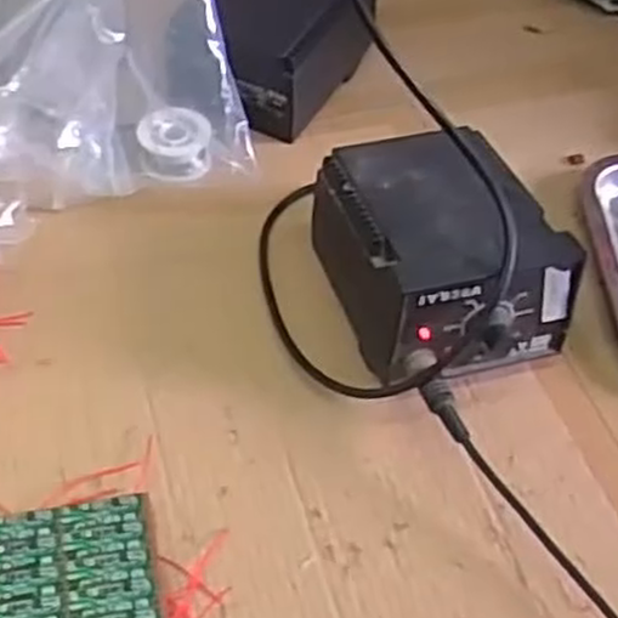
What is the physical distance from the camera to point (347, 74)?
29.70 inches

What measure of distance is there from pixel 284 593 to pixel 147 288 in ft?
0.73

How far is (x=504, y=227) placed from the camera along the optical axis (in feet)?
1.67

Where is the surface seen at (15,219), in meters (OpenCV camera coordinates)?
(-0.198, -0.060, 0.604)

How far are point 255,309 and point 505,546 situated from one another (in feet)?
0.68

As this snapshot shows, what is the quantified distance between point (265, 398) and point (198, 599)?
5.02 inches

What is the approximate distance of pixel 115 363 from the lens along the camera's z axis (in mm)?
561

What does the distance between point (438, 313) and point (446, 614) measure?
157mm

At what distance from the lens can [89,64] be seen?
1.983ft

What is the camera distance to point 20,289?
1.950ft

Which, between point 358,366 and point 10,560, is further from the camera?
point 358,366

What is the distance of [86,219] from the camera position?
640 mm

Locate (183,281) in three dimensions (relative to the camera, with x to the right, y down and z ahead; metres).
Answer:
(-0.083, -0.019, 0.606)

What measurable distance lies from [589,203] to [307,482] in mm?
299

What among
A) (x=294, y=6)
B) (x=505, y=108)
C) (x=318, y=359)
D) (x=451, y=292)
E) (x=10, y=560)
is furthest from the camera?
(x=505, y=108)

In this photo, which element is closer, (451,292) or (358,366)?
(451,292)

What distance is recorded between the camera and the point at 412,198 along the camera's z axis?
1.814 feet

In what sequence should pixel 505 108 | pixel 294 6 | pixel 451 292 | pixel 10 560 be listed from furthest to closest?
pixel 505 108, pixel 294 6, pixel 451 292, pixel 10 560

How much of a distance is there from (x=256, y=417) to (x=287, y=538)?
3.02 inches

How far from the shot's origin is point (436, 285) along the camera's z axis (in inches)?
19.55

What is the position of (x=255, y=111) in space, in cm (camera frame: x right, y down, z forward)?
(-4.1, -15.0, 69.1)

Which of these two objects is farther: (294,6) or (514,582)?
(294,6)

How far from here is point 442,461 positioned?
1.751ft
